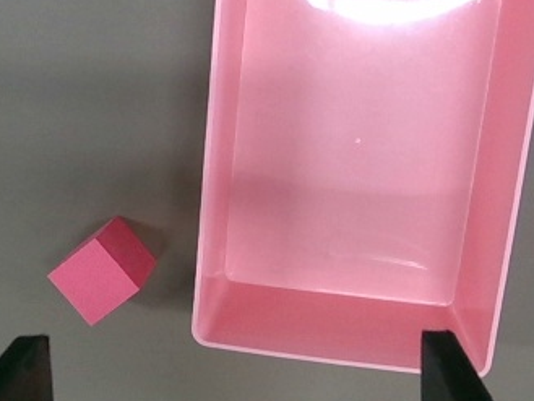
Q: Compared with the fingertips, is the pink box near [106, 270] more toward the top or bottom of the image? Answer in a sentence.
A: The pink box near [106, 270] is closer to the top edge than the fingertips.
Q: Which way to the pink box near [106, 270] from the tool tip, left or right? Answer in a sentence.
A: With respect to the fingers, the pink box near [106, 270] is located on the left.
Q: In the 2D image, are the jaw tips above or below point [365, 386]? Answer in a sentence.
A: In the 2D image, the jaw tips are above point [365, 386].
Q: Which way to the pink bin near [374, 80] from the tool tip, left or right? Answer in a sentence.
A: With respect to the fingers, the pink bin near [374, 80] is located on the right.
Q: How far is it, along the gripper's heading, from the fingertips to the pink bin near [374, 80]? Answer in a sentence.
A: The gripper's remaining advance to be level with the pink bin near [374, 80] is 39.9 centimeters.
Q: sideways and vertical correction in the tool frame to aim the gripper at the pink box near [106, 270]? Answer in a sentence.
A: In the gripper's own frame, pointing the fingers straight at the pink box near [106, 270] calls for a shift of 13.5 centimeters left and 12.0 centimeters down.
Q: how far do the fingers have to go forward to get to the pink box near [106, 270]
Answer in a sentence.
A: Only counting the approach direction, the pink box near [106, 270] is forward of the fingertip plane by 37.3 centimeters.
